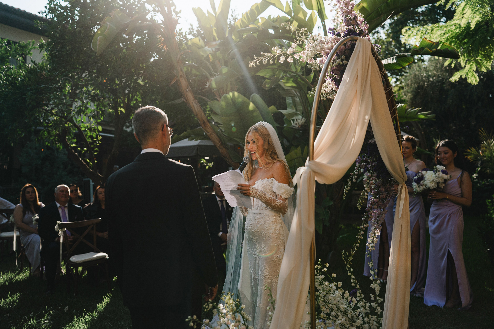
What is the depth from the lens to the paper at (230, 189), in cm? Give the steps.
Opposite edges: (233, 169), (247, 208)
Actual size across the line of sight ~ 23.2 cm
Size in the image = sqrt((247 - 233)**2 + (208 - 169)**2) = 41 px
Focal length ~ 480 px
Depth = focal length * actual size / size in the image = 480 * 23.2 / 41 = 271.6 cm
